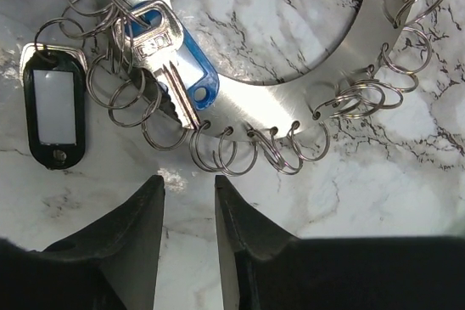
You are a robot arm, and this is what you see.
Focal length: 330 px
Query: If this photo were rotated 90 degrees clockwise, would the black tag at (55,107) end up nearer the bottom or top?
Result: top
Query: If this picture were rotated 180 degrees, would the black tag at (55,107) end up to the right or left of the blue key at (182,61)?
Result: right
